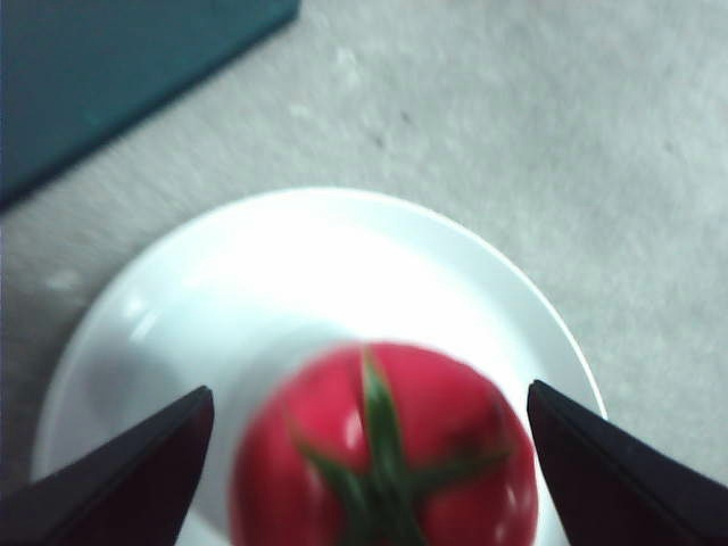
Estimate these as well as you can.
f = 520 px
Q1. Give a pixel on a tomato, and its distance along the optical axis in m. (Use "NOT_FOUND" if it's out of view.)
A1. (386, 449), 0.123 m

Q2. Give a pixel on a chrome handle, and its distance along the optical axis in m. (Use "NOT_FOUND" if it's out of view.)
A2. NOT_FOUND

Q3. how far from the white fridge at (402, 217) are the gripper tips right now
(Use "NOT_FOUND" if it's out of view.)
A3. NOT_FOUND

